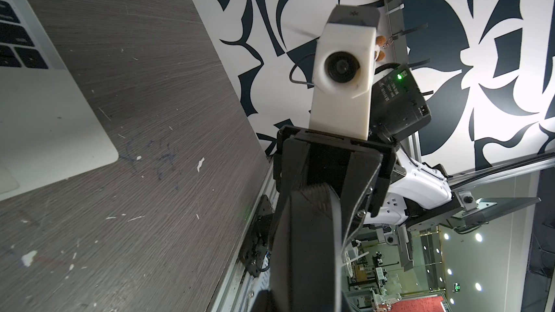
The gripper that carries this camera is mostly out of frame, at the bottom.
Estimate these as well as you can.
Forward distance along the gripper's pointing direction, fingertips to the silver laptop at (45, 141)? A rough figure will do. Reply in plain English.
The silver laptop at (45, 141) is 123mm ahead.

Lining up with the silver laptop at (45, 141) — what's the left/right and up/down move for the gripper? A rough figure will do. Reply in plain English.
About 222mm to the left and 30mm up.

